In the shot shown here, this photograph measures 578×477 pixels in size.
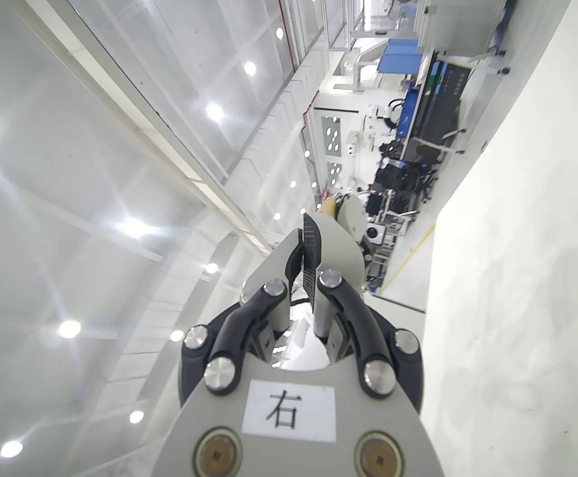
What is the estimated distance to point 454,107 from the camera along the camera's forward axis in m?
2.404

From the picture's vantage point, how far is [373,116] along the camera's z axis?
3838 mm

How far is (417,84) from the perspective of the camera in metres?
2.311

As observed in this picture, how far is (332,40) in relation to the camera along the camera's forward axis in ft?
9.922

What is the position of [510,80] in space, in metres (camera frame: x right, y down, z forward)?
(1.922, -1.253, 1.685)

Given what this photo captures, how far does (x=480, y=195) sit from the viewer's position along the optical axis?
0.371 metres

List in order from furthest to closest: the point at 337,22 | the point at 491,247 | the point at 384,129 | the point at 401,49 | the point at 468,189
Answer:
1. the point at 401,49
2. the point at 384,129
3. the point at 337,22
4. the point at 468,189
5. the point at 491,247

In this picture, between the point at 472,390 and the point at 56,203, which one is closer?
the point at 472,390

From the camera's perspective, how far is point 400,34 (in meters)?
2.390

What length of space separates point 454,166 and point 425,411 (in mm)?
3420

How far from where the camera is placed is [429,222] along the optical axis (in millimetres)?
3525

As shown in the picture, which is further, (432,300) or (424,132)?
(424,132)

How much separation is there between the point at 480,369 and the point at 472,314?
0.082 m

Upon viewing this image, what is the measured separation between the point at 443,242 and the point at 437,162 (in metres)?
3.928

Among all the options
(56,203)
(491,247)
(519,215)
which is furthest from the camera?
(56,203)

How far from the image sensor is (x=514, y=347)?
0.680ft

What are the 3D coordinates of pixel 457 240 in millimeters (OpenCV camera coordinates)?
(346, 32, 430)

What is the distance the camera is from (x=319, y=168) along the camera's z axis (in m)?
7.455

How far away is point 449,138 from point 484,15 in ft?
5.440

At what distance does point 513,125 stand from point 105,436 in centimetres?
578.4

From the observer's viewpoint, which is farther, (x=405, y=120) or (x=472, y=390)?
(x=405, y=120)

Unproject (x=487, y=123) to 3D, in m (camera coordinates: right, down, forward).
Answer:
(1.997, -1.021, 2.035)

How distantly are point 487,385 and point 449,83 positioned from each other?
9.978 feet
